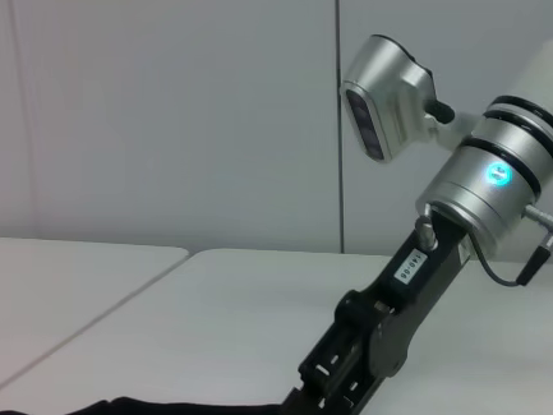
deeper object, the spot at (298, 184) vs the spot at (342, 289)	the spot at (298, 184)
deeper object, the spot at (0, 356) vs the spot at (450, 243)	the spot at (0, 356)
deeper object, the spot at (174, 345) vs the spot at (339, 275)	the spot at (339, 275)
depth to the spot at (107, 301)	706mm
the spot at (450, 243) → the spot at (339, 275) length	320mm
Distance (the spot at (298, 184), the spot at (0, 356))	372mm
